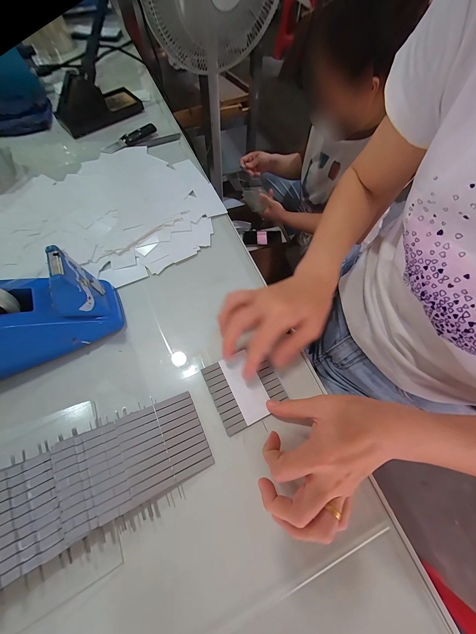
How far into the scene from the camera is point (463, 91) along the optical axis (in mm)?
165

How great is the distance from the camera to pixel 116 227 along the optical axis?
36.2 cm

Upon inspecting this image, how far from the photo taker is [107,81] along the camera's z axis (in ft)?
1.773

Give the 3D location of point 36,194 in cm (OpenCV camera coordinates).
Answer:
(-32.6, -19.7, 38.1)

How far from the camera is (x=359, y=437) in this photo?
20.1 centimetres

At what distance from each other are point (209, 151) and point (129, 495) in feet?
4.469

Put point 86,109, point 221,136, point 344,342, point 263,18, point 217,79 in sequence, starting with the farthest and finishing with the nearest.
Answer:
point 221,136
point 217,79
point 263,18
point 86,109
point 344,342

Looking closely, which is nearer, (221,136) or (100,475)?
(100,475)

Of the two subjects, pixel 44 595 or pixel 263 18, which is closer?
pixel 44 595

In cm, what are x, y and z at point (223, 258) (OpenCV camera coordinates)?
(-2.2, -9.0, 36.5)

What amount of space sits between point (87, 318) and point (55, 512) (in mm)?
176

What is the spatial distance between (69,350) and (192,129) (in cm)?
123.4

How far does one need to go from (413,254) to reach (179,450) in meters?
0.309

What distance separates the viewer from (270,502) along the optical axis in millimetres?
203

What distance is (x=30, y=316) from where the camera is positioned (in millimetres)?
239

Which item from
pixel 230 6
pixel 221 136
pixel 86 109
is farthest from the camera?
pixel 221 136

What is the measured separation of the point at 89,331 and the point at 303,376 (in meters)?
0.257

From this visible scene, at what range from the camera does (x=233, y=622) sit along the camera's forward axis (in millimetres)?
195

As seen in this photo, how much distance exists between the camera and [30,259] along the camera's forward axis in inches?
13.30

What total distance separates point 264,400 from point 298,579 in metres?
0.150

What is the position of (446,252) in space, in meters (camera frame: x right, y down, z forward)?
(0.187, -0.058, 0.212)

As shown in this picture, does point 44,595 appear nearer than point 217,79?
Yes

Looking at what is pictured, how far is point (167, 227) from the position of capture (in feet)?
1.185
